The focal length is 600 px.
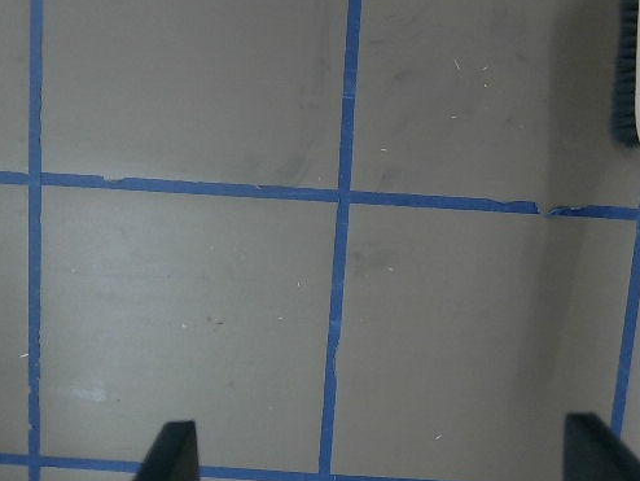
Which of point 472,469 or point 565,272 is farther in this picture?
point 472,469

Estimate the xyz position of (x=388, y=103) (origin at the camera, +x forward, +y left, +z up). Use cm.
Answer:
(45.7, -5.2, 10.5)

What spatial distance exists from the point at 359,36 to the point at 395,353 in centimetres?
25.1

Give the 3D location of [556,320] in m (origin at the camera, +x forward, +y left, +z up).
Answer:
(0.482, -0.190, -0.064)

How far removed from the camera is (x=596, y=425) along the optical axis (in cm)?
13.7

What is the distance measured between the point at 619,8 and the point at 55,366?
525mm

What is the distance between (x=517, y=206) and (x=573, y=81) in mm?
104

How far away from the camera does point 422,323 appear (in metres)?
0.486

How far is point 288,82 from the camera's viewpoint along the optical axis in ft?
1.497

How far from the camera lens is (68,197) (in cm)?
47.6

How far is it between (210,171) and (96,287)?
132 mm

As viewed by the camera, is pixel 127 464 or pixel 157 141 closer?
pixel 157 141

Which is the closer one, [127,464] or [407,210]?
[407,210]

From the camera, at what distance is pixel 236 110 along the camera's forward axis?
0.461 meters

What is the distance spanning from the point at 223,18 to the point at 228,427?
0.326 m

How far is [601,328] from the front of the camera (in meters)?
0.482

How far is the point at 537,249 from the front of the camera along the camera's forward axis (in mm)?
473

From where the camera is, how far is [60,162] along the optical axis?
472mm

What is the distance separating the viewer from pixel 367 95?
0.456m

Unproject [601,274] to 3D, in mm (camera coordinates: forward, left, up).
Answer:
(475, -224, -27)

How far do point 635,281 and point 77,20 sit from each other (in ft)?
1.573
